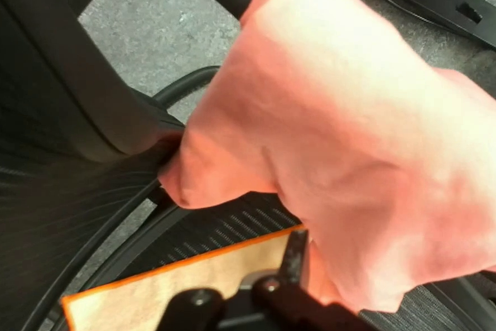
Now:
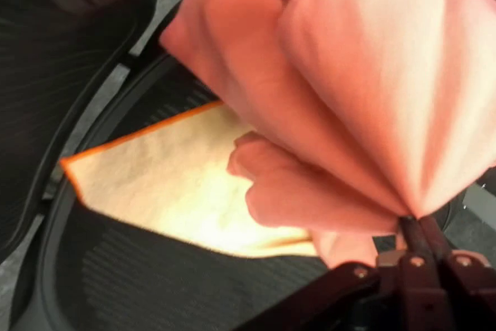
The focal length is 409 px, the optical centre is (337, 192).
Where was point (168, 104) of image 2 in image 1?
[188, 243]
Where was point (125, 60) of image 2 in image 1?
[153, 196]
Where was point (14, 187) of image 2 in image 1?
[4, 327]
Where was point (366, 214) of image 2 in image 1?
moved
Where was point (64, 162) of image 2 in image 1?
[66, 300]
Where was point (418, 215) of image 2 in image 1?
moved
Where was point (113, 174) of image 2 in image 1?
[115, 317]
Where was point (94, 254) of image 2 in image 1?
out of view
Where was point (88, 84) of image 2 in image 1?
[111, 218]
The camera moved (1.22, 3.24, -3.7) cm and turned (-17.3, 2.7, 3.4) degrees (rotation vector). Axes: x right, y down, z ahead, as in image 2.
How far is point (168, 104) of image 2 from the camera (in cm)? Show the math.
In image 1: (188, 243)
Lens distortion: small
Without the rotation = (188, 243) rotated by (17.3, -2.7, -3.4) degrees = (165, 128)
Disparity in y = 128 - 104 = 24 px
Pixels from centre = 128 - 192 = -64 px
Depth = (focal length * move down - pixels from centre * move ahead) / disparity = (409 * 3.24 - (-64) * (-3.7)) / 24 = (1325.16 - 236.8) / 24 = 1088.36 / 24 = 45.3 cm
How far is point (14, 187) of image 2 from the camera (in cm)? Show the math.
In image 1: (4, 327)
Lens distortion: small
Without the rotation = (4, 327) rotated by (17.3, -2.7, -3.4) degrees = (-3, 221)
Disparity in y = 221 - 187 = 34 px
Pixels from centre = 221 - 192 = 29 px
Depth = (focal length * move down - pixels from centre * move ahead) / disparity = (409 * 3.24 - 29 * (-3.7)) / 34 = (1325.16 - (-107.3)) / 34 = 1432.46 / 34 = 42.1 cm
